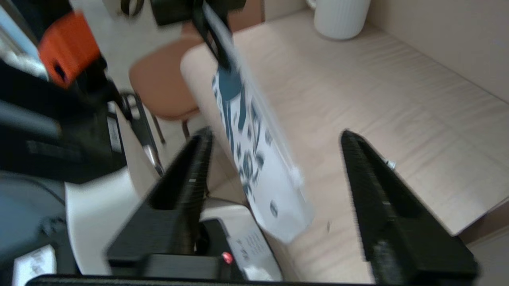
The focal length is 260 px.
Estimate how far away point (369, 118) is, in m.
0.357
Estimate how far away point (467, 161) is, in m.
0.305
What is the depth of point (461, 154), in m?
0.312
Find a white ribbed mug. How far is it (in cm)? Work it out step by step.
Position in the image: (341, 18)
Opposite edges: (313, 20), (365, 20)
Apparent size = 365 - 313 = 52 px
Real size ≈ 9.0 cm
Distance from the camera = focal length · real size / apparent size = 260 · 9.0 / 52 = 45.0 cm
